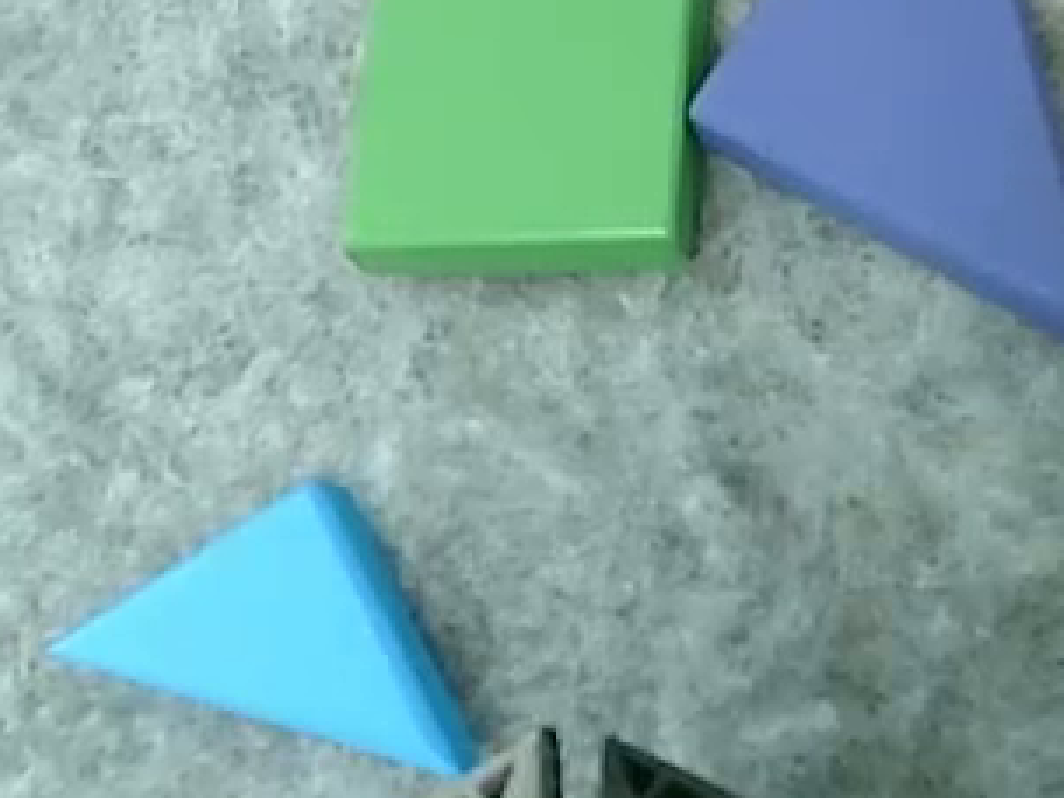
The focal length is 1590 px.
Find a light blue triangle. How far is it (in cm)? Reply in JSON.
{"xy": [274, 628], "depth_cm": 15.0}
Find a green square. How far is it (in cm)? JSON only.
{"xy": [523, 96], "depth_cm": 16.1}
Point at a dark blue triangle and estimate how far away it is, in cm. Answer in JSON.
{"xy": [918, 54], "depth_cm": 15.5}
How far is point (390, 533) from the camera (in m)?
0.159
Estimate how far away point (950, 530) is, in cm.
14.9
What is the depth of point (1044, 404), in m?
0.150
